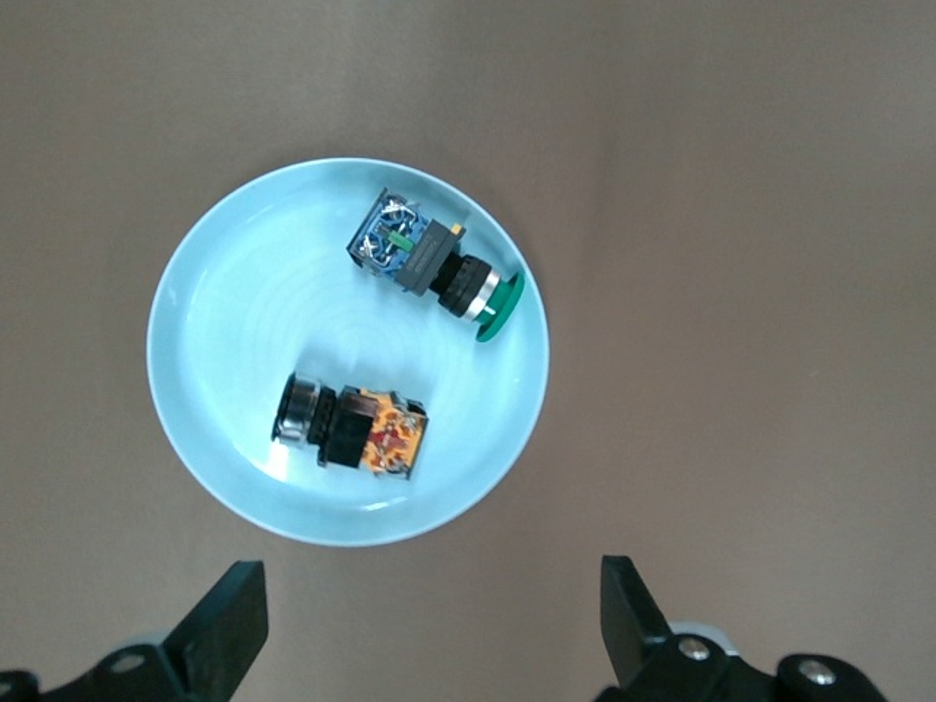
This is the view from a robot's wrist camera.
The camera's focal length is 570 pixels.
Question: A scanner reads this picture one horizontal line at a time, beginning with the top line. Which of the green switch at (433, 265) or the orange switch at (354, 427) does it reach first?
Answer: The green switch.

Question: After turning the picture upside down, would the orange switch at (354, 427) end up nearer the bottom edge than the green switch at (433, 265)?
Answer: No.

